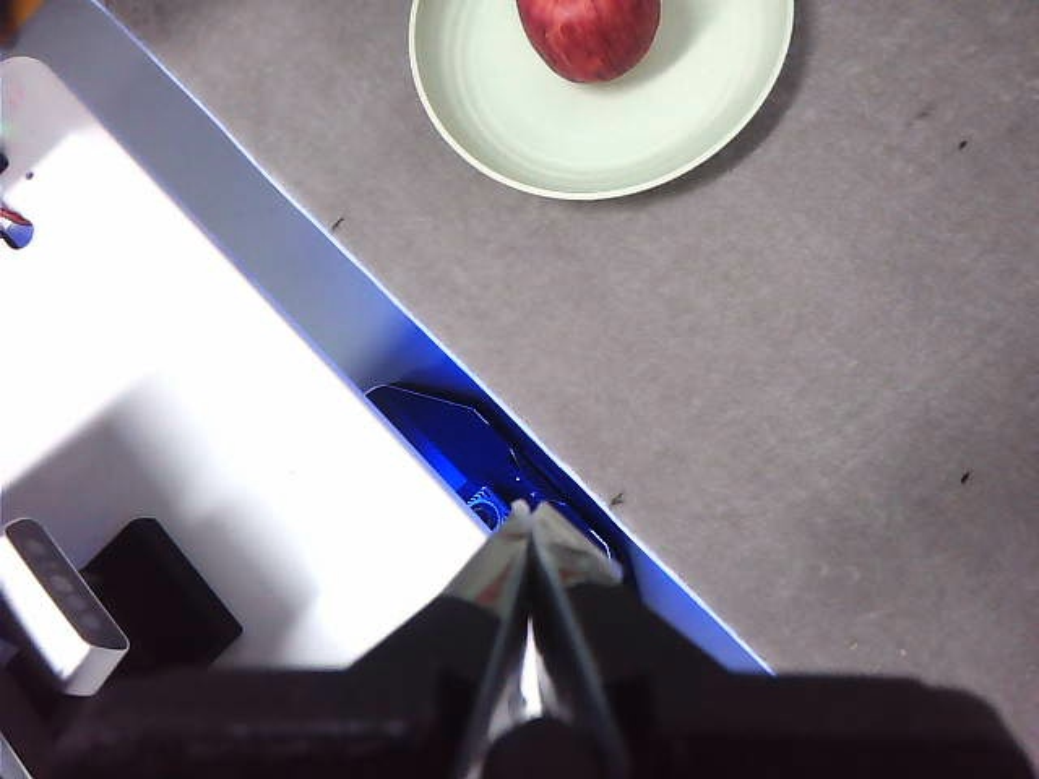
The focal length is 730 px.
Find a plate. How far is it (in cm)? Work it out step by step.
Position in the image: (538, 124)
Edges: (422, 99), (763, 99)
Size in pixels = 763 - 422 = 341 px
Actual size: about 17.9 cm
Distance from the camera = focal length * actual size / size in pixels = 730 * 17.9 / 341 = 38.3 cm
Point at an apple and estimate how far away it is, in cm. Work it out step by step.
Position in the image: (588, 31)
Edges: (531, 42), (651, 42)
Size in pixels = 651 - 531 = 120 px
Actual size: about 6.1 cm
Distance from the camera = focal length * actual size / size in pixels = 730 * 6.1 / 120 = 37.1 cm
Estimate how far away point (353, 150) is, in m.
0.42
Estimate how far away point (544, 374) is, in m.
0.39
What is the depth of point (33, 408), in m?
0.43
